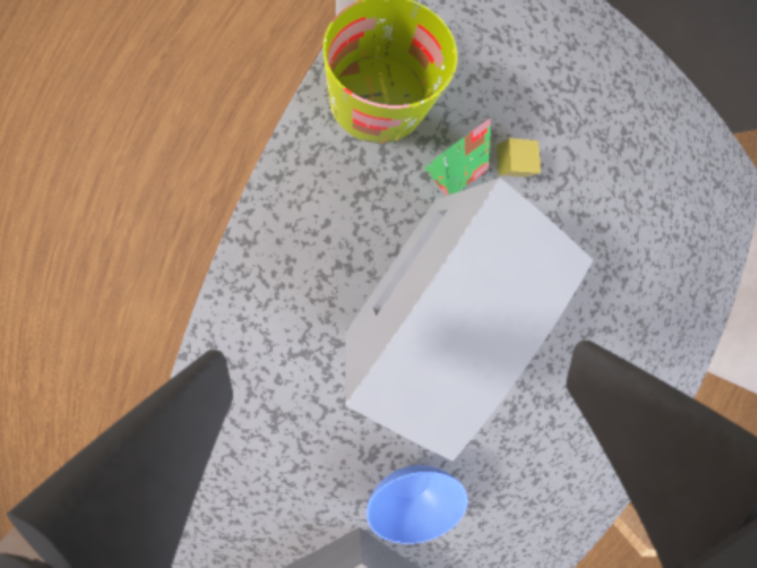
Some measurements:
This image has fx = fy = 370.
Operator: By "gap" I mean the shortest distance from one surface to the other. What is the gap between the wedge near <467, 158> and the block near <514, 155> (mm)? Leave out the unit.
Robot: 9
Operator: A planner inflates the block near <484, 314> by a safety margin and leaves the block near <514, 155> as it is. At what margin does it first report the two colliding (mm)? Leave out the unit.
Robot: 51
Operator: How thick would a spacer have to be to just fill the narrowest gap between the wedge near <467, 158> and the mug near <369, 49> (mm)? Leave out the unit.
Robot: 29
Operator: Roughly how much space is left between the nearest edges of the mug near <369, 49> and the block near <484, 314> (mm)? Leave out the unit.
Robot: 57
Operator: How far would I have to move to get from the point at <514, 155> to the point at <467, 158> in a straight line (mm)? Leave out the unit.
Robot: 44
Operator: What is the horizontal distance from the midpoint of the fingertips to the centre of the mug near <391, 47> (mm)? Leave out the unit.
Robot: 152
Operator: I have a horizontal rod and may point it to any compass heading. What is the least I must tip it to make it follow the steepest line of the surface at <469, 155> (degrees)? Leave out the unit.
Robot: 61
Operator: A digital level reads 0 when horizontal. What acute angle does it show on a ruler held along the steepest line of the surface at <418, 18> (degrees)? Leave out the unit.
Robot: 90
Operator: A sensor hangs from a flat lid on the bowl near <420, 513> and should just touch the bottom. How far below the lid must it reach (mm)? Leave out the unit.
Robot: 42
